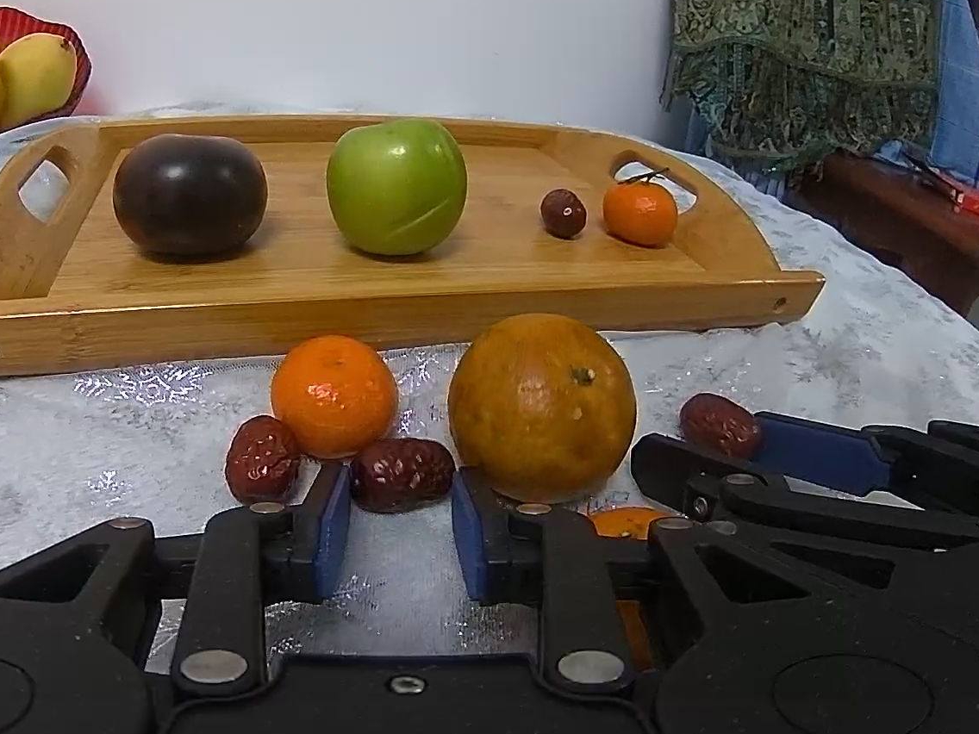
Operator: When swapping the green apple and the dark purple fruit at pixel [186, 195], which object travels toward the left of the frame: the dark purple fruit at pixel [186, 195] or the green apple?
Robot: the green apple
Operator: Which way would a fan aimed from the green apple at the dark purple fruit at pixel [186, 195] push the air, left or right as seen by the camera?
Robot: left
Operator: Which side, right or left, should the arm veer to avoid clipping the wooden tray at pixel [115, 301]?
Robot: right
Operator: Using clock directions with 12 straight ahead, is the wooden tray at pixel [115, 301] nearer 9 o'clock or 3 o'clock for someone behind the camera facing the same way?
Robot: 9 o'clock
